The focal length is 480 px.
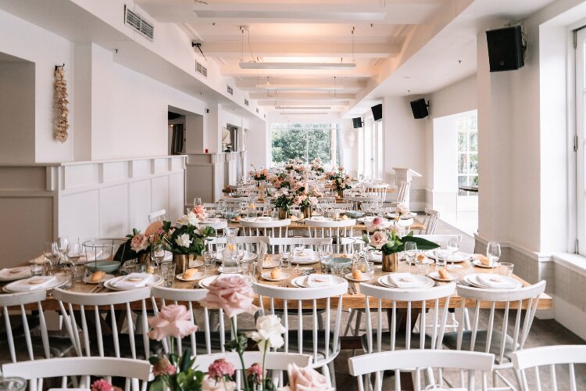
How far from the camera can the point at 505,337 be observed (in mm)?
2537

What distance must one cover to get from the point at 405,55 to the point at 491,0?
3233mm

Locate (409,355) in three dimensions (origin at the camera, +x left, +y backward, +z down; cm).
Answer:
(-35, -147, 49)

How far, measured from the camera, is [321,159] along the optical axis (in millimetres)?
22234

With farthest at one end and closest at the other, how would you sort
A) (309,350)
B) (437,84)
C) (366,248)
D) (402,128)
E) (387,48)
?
1. (402,128)
2. (437,84)
3. (387,48)
4. (366,248)
5. (309,350)

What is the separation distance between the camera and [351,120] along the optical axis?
20.3 meters

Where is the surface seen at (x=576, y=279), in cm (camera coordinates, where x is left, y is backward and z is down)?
(-236, -402, 70)

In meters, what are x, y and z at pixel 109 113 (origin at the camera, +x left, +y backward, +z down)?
(2.40, -6.30, -1.07)

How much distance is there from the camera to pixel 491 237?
4.98 m

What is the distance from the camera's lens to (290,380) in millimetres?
943

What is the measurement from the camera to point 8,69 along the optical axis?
489cm

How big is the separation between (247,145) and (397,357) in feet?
60.5

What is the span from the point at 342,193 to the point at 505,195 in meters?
3.60

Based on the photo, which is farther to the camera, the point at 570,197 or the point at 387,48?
the point at 387,48

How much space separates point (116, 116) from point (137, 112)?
0.90 metres

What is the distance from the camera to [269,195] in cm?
749

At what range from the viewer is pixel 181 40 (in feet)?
23.7

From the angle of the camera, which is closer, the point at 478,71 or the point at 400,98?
the point at 478,71

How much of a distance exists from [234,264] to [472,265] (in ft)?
5.23

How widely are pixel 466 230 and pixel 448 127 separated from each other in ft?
10.8

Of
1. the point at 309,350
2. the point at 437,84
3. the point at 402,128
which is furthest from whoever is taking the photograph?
the point at 402,128

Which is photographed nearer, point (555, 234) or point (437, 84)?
point (555, 234)

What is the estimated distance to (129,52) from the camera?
6059 mm
